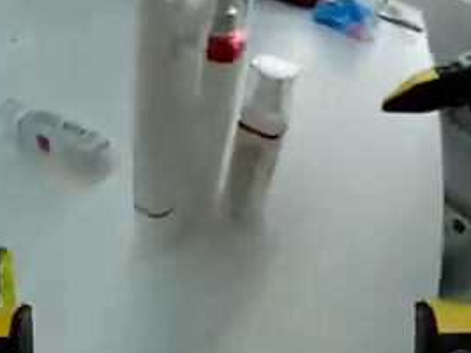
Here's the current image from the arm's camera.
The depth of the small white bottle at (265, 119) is 0.225 m.
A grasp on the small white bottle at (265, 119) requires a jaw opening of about 0.029 m.
